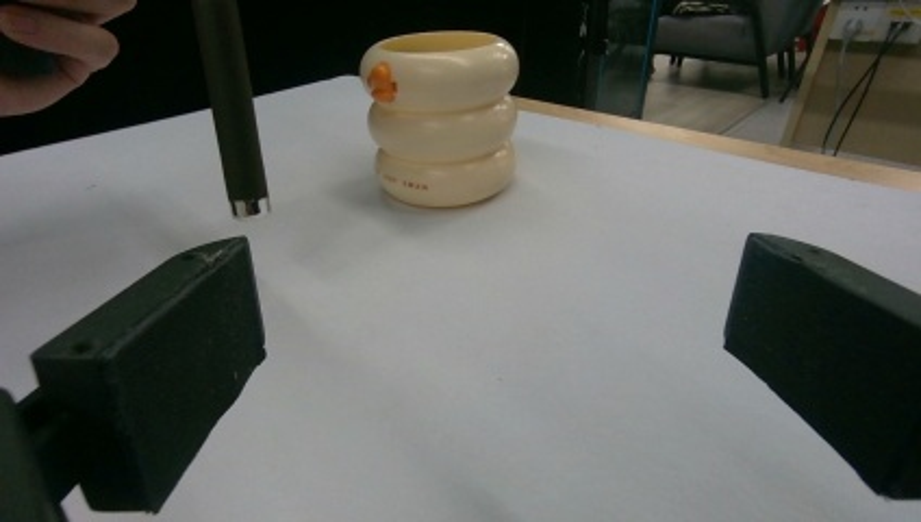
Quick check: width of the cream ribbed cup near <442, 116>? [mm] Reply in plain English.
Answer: The real width of the cream ribbed cup near <442, 116> is roughly 98 millimetres.
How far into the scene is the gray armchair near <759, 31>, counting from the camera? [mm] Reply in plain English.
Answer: The z-distance from the camera to the gray armchair near <759, 31> is 2774 millimetres.
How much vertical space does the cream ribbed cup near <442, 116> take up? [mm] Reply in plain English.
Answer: The cream ribbed cup near <442, 116> stands 99 millimetres high.
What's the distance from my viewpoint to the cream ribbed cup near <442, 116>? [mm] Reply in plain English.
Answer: From the viewpoint of this photo, the cream ribbed cup near <442, 116> is 291 millimetres away.
